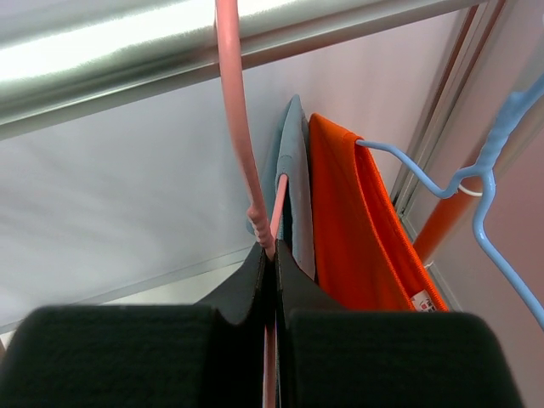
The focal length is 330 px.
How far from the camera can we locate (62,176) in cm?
34.2

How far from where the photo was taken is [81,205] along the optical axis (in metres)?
0.384

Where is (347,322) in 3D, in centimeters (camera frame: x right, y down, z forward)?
(0.7, 1.2, 3.4)

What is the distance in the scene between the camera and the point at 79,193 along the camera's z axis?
1.209 feet

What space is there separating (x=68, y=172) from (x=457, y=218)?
358 mm

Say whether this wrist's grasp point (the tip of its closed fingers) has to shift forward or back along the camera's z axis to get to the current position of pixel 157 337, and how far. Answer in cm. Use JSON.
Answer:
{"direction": "back", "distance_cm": 11.7}

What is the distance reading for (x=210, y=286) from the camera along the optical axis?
0.571 m

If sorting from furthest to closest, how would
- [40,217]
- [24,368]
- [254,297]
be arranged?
[40,217]
[254,297]
[24,368]

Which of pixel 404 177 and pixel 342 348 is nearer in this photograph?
pixel 342 348

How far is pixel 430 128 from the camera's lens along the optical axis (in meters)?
0.439

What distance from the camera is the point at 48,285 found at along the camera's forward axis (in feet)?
1.635

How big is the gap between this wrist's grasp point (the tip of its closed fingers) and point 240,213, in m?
0.358

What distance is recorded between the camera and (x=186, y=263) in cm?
57.6

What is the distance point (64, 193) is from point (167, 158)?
0.393 ft

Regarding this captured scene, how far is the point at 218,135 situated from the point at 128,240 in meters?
0.223

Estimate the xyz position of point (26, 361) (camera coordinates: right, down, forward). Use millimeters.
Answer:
(-24, 15, 31)

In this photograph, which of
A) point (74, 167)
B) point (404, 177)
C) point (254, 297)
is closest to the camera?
point (254, 297)

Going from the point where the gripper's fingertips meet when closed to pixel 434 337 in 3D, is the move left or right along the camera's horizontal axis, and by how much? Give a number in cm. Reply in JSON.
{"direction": "right", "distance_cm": 1.7}

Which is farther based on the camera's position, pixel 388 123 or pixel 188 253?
pixel 188 253

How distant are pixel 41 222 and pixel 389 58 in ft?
1.422

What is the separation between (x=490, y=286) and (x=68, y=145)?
1.759 ft

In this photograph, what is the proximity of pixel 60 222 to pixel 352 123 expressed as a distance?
0.376 metres

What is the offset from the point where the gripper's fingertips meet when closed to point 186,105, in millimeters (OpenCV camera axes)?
(-84, -113, 167)

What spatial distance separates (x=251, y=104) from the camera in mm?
341

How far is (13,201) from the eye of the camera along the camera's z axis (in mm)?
348

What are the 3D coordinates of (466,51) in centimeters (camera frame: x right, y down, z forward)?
(19.8, -16.1, 34.2)

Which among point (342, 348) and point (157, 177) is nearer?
point (342, 348)
